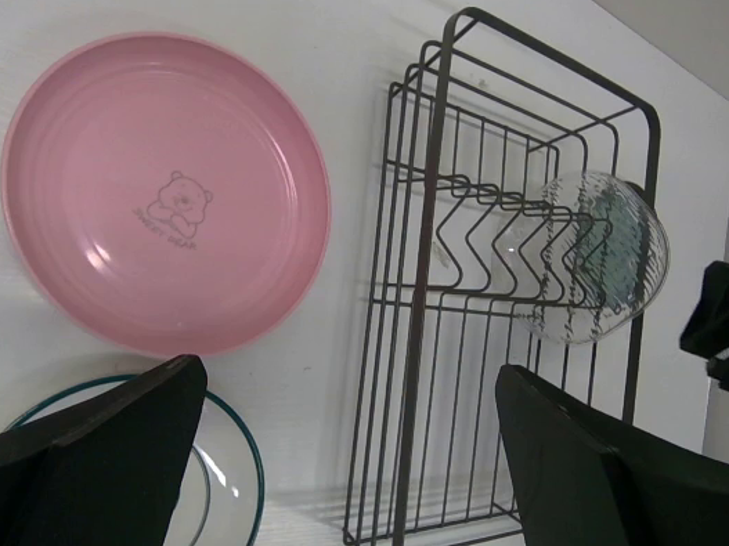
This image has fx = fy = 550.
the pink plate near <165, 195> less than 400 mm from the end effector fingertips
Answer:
yes
